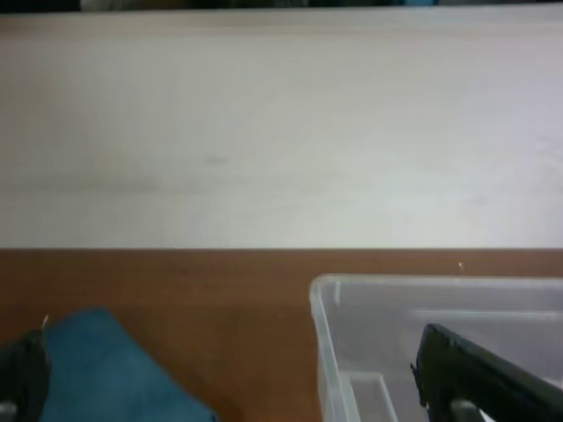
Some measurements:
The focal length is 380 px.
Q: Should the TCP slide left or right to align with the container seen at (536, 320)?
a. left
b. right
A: b. right
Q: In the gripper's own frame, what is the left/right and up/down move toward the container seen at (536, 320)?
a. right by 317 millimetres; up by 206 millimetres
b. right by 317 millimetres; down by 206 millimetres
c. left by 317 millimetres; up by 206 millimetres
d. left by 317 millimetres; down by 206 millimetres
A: b. right by 317 millimetres; down by 206 millimetres
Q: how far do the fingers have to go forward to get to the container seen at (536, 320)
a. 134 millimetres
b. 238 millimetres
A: b. 238 millimetres
